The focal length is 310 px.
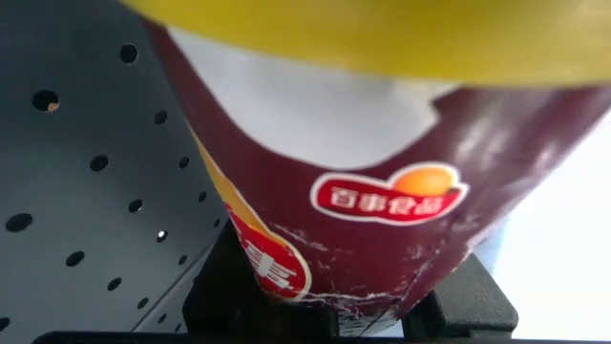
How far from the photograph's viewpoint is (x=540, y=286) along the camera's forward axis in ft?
0.67

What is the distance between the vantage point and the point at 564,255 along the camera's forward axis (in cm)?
22.1

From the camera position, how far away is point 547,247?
8.85 inches

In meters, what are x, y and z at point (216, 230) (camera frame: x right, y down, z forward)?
(-0.048, 0.031, 0.168)

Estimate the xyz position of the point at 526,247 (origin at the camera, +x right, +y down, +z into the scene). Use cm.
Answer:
(16.2, 5.4, 22.3)

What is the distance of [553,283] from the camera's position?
0.21 metres

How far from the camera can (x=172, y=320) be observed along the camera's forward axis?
0.17 meters

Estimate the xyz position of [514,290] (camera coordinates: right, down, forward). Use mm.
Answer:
(139, 77, 202)

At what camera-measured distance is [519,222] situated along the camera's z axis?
0.24 meters

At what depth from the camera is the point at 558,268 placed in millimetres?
214

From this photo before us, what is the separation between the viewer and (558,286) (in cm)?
20.6

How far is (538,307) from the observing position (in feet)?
0.64
